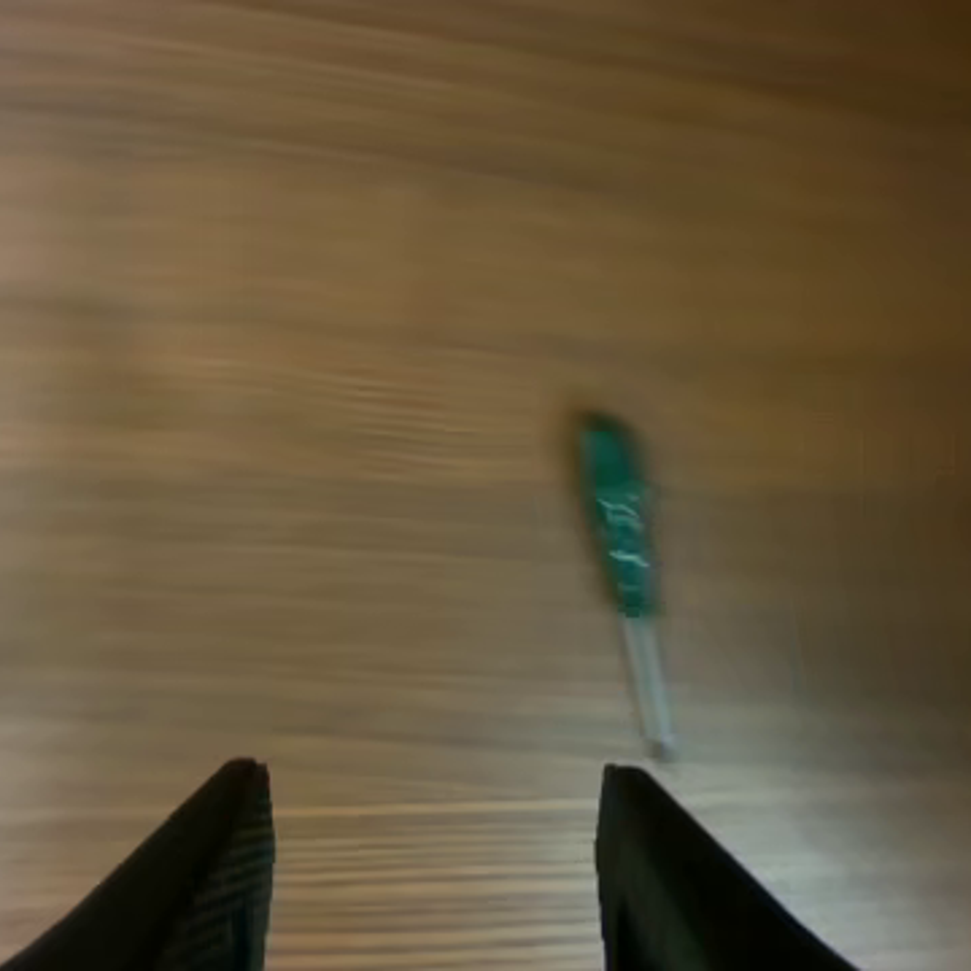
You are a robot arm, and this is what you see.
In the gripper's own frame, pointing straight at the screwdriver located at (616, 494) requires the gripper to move down.
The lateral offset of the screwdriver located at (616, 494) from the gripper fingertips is 0.063 m right.
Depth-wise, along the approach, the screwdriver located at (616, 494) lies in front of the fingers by 0.212 m.
